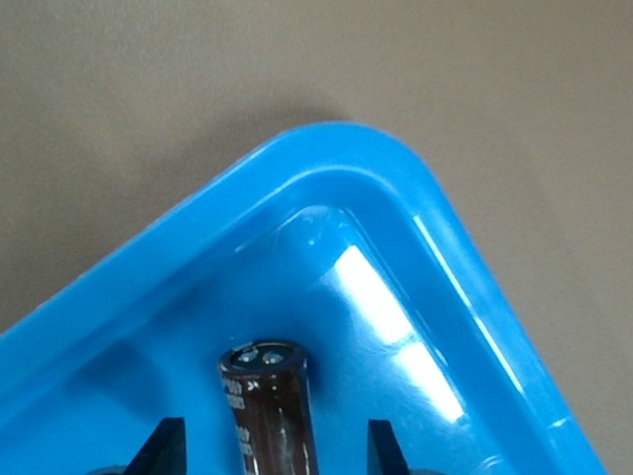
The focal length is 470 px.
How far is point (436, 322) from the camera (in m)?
0.166
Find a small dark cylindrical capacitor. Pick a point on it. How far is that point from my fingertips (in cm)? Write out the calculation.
Where the fingertips would meet: pixel (275, 456), depth ≈ 16.4 cm
Small dark cylindrical capacitor: pixel (265, 372), depth ≈ 14.6 cm
Ahead = object depth − fingertip depth = 14.6 − 16.4 = -1.8 cm
Right of the fingertips ≈ -0.2 cm
Down from the fingertips ≈ -3.4 cm
Distance = √(ahead² + right² + down²) = √((-1.8)² + (-0.2)² + (-3.4)²) = 3.9 cm
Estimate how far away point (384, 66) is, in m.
0.155
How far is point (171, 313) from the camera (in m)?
0.161
